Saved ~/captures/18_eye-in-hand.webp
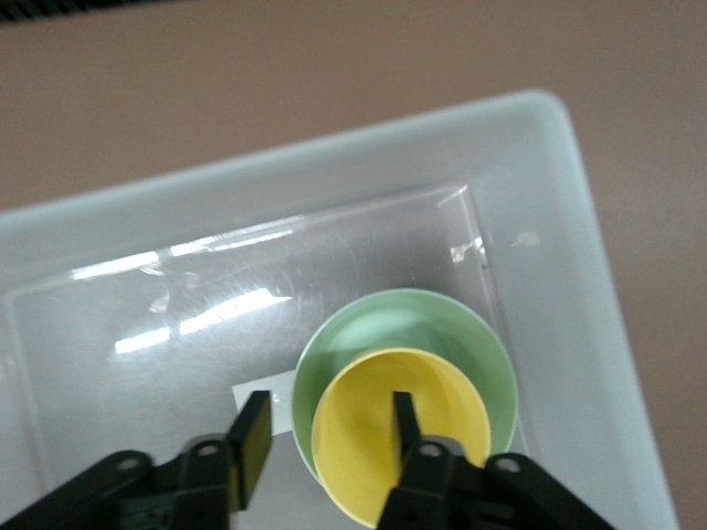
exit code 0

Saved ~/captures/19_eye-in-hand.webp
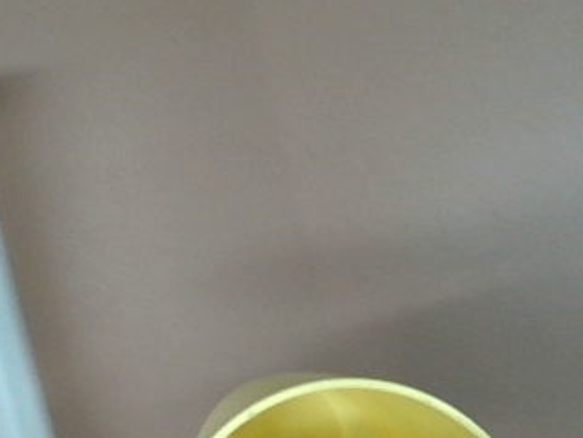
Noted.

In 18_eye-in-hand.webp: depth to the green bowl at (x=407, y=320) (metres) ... 0.266
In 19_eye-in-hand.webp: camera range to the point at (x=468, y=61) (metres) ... 0.426
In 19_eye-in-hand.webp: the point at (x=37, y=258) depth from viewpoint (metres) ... 0.382
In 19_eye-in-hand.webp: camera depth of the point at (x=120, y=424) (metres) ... 0.380
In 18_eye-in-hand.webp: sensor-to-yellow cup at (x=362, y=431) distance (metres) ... 0.234
